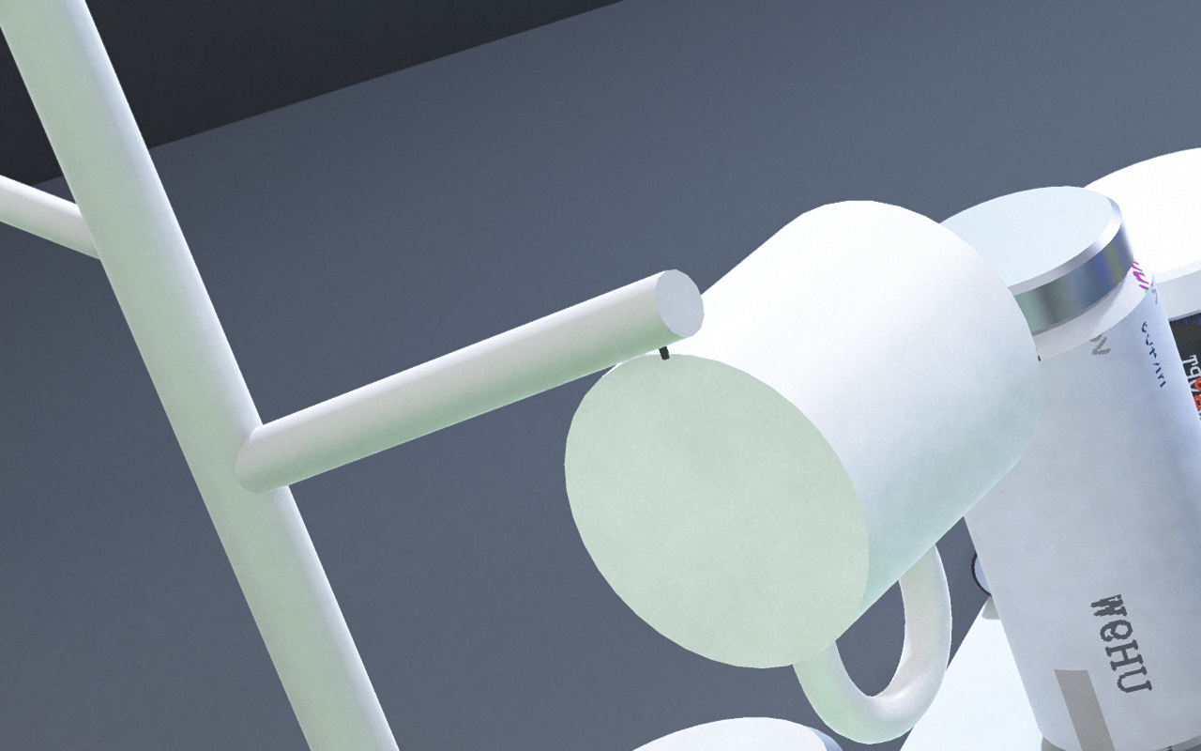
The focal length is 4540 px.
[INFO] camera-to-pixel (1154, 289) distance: 1.16 m.
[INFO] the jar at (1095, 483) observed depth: 1.15 m.
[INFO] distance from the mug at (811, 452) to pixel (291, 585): 0.15 m.
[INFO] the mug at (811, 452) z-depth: 0.89 m.
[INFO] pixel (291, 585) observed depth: 0.99 m.
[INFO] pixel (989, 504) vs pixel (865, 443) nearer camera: Pixel (865, 443).
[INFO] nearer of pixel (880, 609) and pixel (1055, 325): Pixel (1055, 325).
